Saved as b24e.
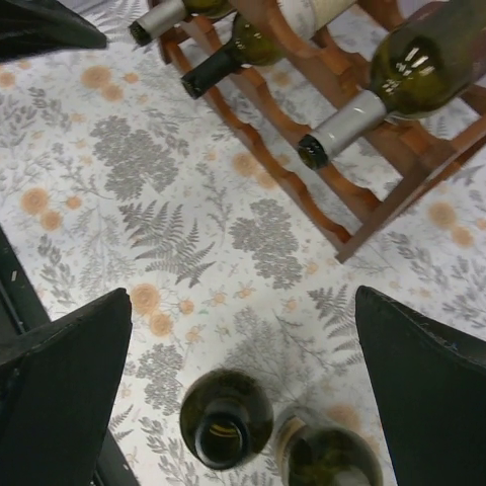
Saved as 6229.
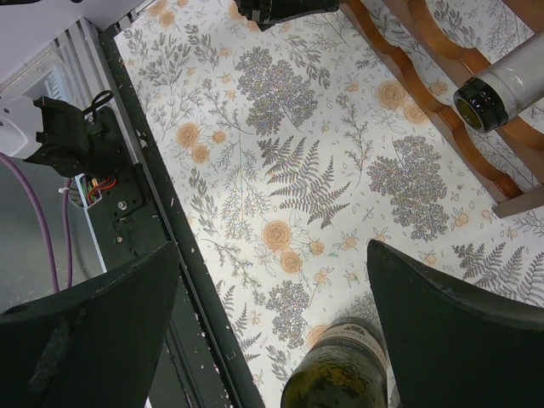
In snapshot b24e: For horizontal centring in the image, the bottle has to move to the left.
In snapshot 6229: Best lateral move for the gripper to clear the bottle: left.
